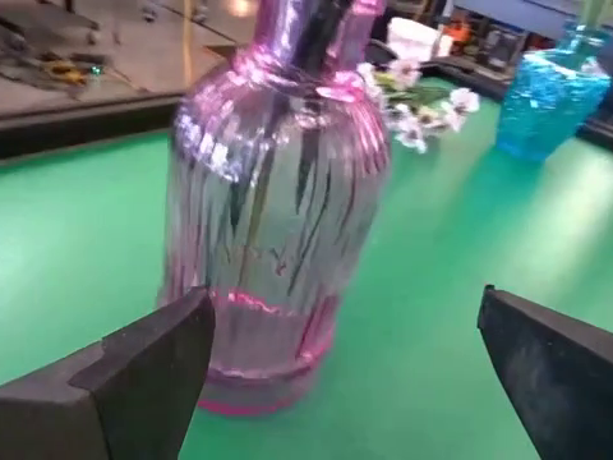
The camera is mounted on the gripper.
The range from the camera to the pink vase at (272, 203) is 0.11 meters.
Depth-wise, of point (92, 138) and point (552, 107), the nearer is point (92, 138).
The estimated depth of point (272, 32) from the camera is 0.10 meters.
The camera's distance to point (82, 109) comes out to 0.26 meters.
The pink vase at (272, 203) lies at a distance from point (445, 253) of about 0.17 meters.
